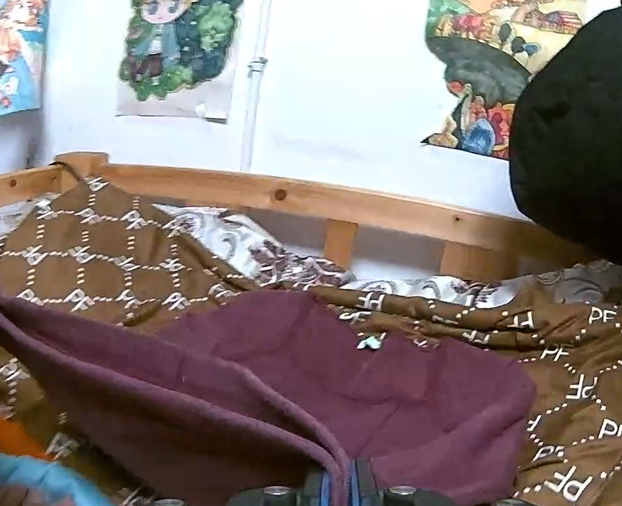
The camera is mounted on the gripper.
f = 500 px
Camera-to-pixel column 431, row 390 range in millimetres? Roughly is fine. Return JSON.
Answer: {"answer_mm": 494}
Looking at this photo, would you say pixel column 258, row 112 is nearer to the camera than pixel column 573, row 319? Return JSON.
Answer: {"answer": false}
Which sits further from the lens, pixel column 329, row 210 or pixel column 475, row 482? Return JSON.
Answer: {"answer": "pixel column 329, row 210"}
